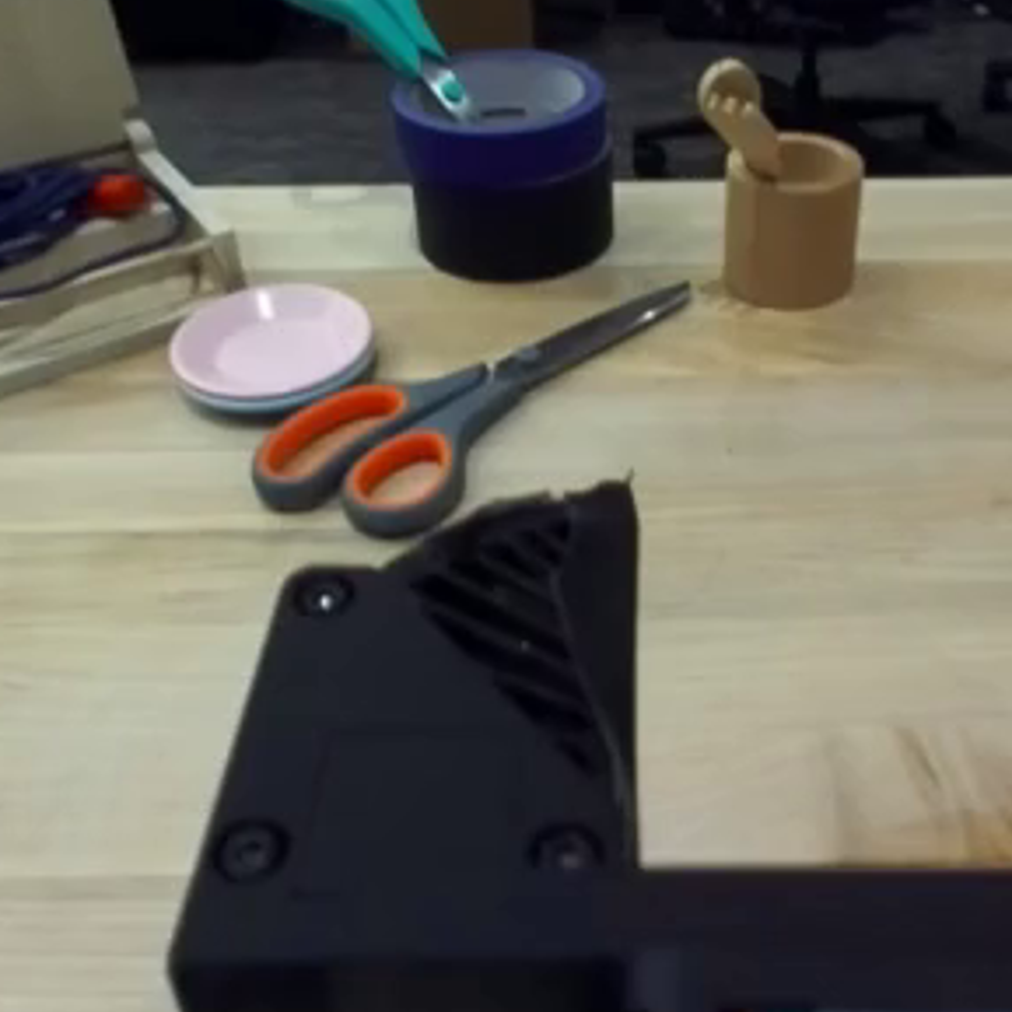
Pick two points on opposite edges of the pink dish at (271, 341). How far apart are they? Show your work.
True size ≈ 8.0 cm
Opposite edges: (169, 355), (370, 327)
Size in pixels = √((370 − 169)² + (355 − 327)²) = 203 px
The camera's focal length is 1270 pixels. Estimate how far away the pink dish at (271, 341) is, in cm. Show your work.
Distance = focal length × true size ÷ size in pixels = 1270 × 8.0 ÷ 203 = 50.0 cm
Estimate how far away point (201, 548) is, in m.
0.442
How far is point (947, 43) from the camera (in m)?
3.175
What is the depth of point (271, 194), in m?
0.656
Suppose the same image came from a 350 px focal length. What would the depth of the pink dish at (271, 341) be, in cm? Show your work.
Distance = focal length × true size ÷ size in pixels = 350 × 8.0 ÷ 203 = 13.8 cm
